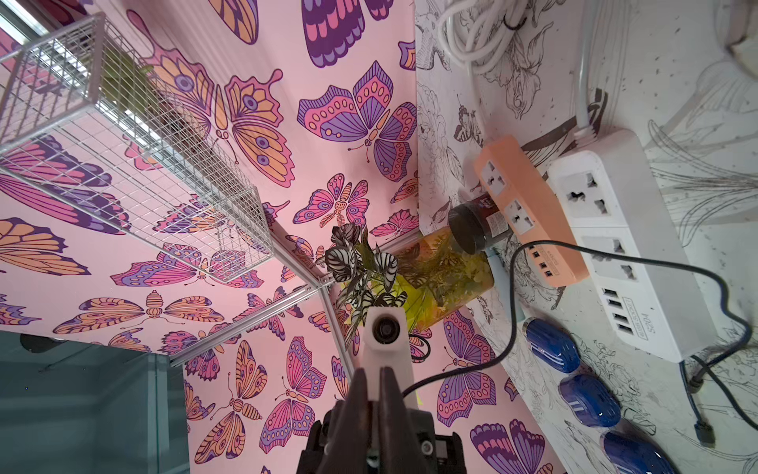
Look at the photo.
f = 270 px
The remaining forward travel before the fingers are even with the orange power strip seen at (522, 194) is 201 mm.
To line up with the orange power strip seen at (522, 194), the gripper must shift right.
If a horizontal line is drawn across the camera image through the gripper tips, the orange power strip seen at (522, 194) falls above it.
